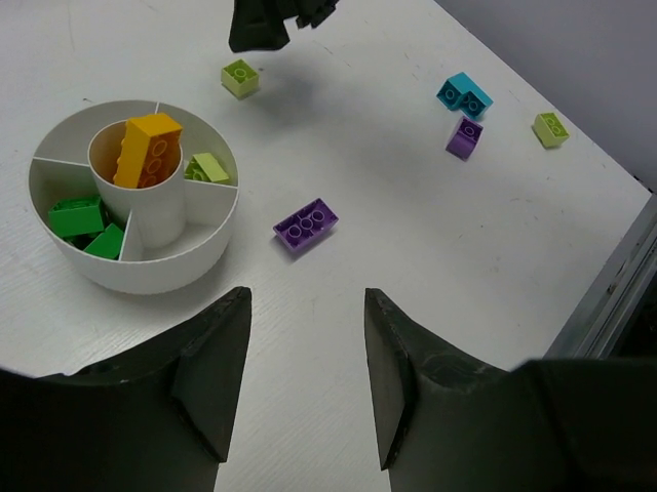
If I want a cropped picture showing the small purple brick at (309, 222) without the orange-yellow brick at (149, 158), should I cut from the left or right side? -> left
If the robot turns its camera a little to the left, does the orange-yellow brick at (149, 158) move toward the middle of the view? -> yes
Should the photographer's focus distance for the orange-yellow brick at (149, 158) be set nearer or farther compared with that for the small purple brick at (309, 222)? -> nearer
